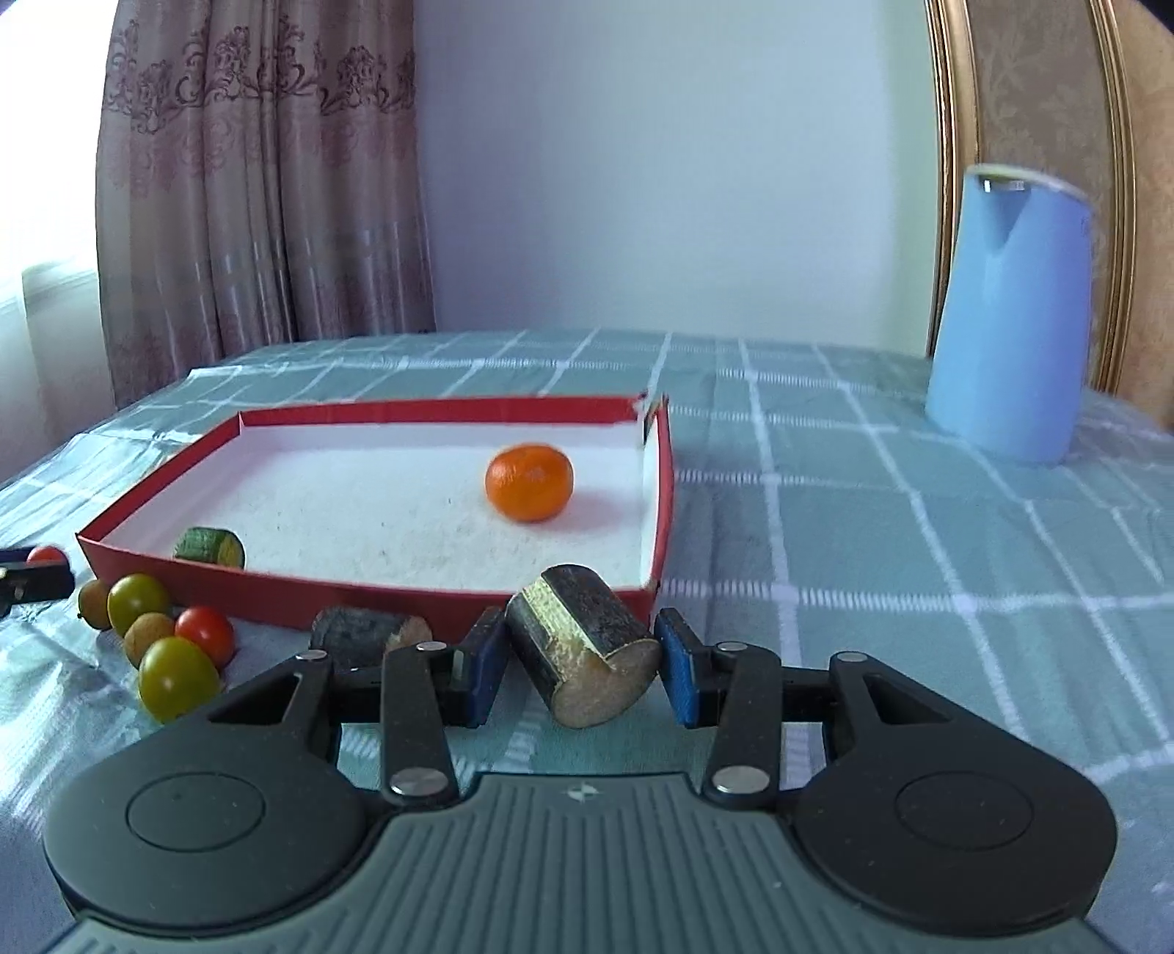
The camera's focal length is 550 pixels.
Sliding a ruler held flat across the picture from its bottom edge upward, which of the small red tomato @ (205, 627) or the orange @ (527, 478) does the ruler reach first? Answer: the small red tomato
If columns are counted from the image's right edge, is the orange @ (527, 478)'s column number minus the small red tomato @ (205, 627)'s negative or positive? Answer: negative
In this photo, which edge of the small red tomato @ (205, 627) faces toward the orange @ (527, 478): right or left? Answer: right
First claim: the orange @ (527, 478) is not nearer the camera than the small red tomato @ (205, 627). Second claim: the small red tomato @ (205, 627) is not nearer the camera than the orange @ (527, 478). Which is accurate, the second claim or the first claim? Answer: the first claim
